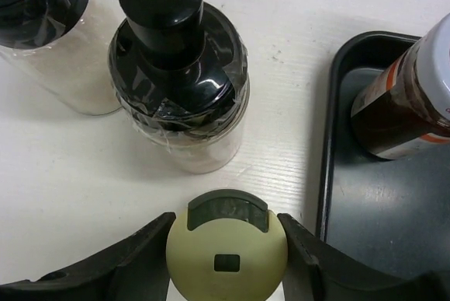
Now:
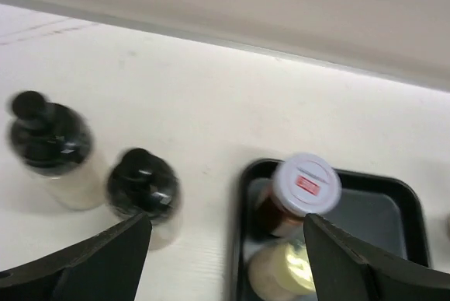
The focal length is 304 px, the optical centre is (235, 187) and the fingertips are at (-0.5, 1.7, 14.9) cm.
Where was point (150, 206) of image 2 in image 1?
[193, 102]
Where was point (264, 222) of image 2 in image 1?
[363, 136]
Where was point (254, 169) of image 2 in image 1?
[354, 53]
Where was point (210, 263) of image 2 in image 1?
[284, 194]
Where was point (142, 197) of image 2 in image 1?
[177, 81]
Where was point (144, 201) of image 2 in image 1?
[182, 89]
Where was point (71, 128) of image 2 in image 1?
out of view
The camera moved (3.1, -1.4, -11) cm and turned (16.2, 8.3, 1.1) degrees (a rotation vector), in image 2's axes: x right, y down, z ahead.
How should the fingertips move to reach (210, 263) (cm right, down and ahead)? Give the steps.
Match in image 1: (284, 194)
Lens distortion: small
With the camera's turn undone = (284, 194) rotated by (-16.2, -8.3, -1.1) degrees = (241, 282)
Parallax in x = 241 - 210 = 31 px
Pixels from centre = 241 - 235 = 6 px
Depth = (focal length · move right - pixels from centre · move ahead) / parallax = (304 · 3.1 - 6 · (-11)) / 31 = (942.4 - (-66)) / 31 = 1008.4 / 31 = 32.5 cm
Right of the camera = (x - centre x) · depth / focal length = (210 - 235) · 32.5 / 304 = -2.7 cm
Down from the camera = (y - centre y) · depth / focal length = (263 - 187) · 32.5 / 304 = 8.1 cm
From the fingertips = (right, down, depth) - fingertips = (-2.7, 8.1, 32.5) - (-0.5, 1.7, 14.9) = (-2.2, 6.4, 17.6) cm
If I closed now, would that point be between the fingertips? no
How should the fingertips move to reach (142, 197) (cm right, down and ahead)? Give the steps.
Match in image 1: (177, 81)
Lens distortion: small
With the camera's turn undone = (177, 81) rotated by (-16.2, -8.3, -1.1) degrees = (133, 170)
Parallax in y = 170 - 197 = -27 px
Pixels from centre = 170 - 187 = -17 px
Depth = (focal length · move down - pixels from centre · move ahead) / parallax = (304 · (-1.4) - (-17) · (-11)) / (-27) = (-425.6 - 187) / (-27) = -612.6 / (-27) = 22.7 cm
Right of the camera = (x - centre x) · depth / focal length = (142 - 235) · 22.7 / 304 = -6.9 cm
Down from the camera = (y - centre y) · depth / focal length = (197 - 187) · 22.7 / 304 = 0.7 cm
From the fingertips = (right, down, depth) - fingertips = (-6.9, 0.7, 22.7) - (-0.5, 1.7, 14.9) = (-6.4, -1.0, 7.8) cm
If I closed now, would that point be between the fingertips? no
